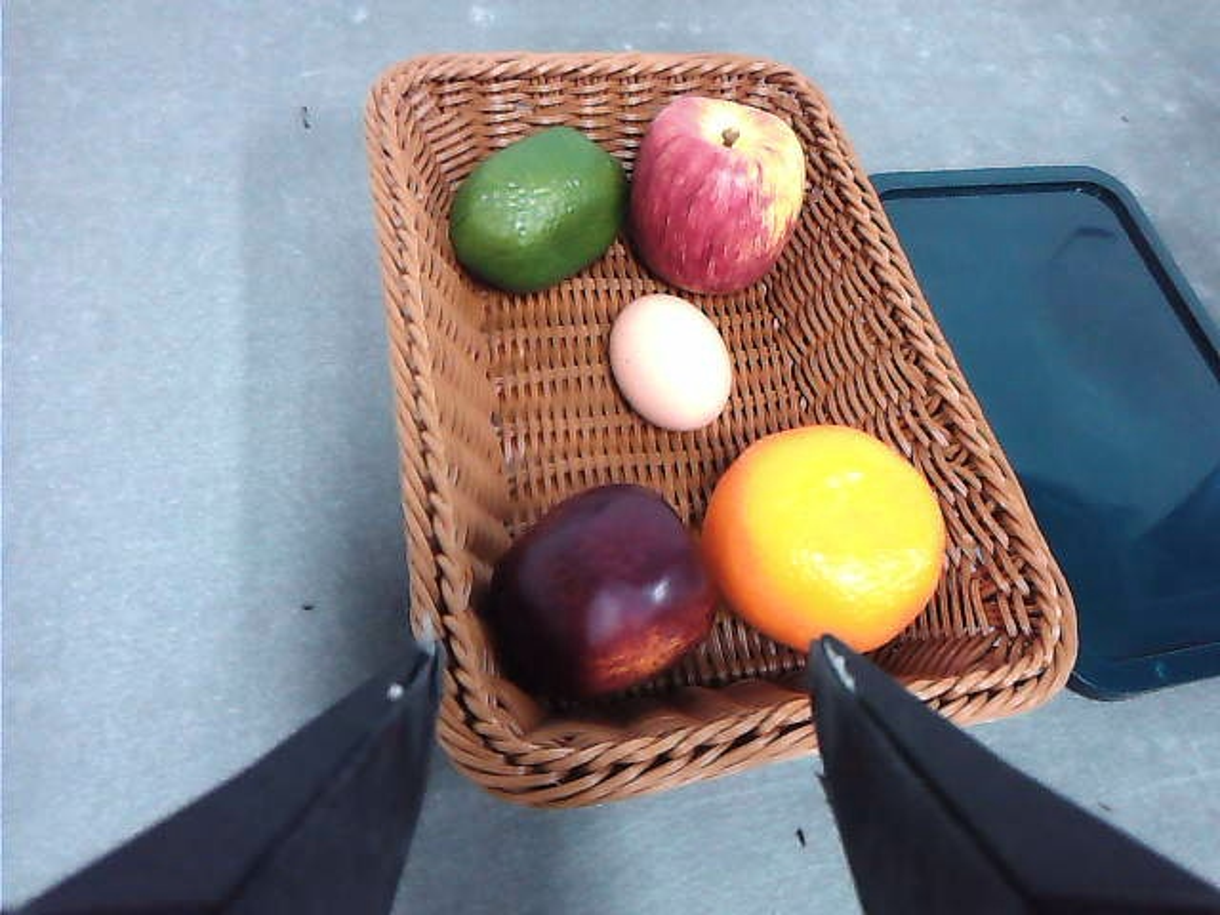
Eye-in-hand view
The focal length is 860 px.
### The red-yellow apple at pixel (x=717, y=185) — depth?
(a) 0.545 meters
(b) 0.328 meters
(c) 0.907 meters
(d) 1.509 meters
b

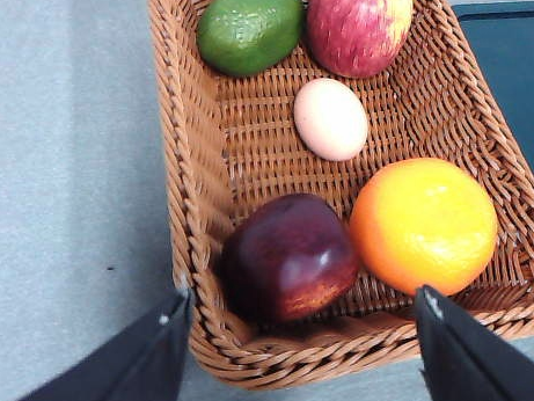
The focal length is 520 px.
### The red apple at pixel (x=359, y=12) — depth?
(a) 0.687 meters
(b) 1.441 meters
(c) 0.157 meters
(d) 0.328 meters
d

